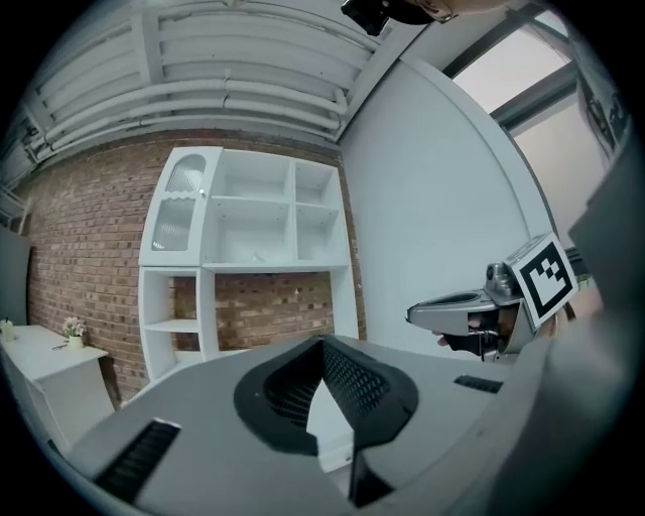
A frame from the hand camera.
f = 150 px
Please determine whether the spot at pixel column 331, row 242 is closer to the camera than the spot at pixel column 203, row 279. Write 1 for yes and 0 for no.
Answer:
0
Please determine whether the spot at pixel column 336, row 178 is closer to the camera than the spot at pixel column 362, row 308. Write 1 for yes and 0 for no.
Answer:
1
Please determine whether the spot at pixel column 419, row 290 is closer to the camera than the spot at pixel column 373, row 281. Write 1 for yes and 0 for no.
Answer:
1
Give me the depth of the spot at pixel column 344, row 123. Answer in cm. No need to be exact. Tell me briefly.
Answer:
About 112cm.
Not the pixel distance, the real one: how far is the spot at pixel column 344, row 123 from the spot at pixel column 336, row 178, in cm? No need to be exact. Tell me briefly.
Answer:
My estimate is 76cm.
